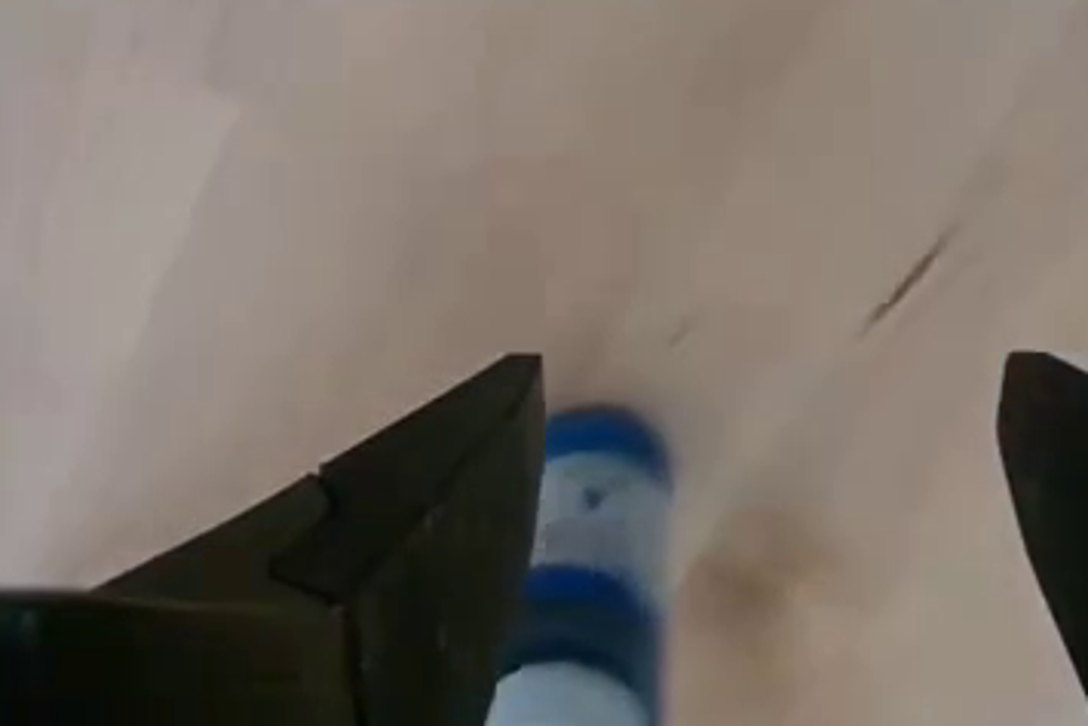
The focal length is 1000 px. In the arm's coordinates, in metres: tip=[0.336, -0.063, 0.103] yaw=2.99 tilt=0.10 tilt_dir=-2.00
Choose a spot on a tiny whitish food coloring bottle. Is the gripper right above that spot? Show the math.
Tiny whitish food coloring bottle: pixel (577, 696)
Going straight down, the gripper lands at: (687, 195)
Error right in the image ≈ -0.021 m
Error up in the image ≈ -0.061 m
Image right, in the arm's axes = (cos(yaw), sin(yaw)) = (cos(2.99), sin(2.99)) = (-0.989, 0.151)
Image up, in the arm's axes = (-sin(yaw), cos(yaw)) = (-0.151, -0.989)
Move = error right * image right + error up * image up = -0.021 * (-0.989, 0.151) + (-0.061) * (-0.151, -0.989) = (0.030, 0.057) m
New position = tip + move = (0.336, -0.063) + (0.030, 0.057) = (0.366, -0.006) m
Distance to move = sqrt(0.030^2 + 0.057^2) = 0.064 m
Lined up (within 0.02 m)? 0.064 >= 0.02, so no
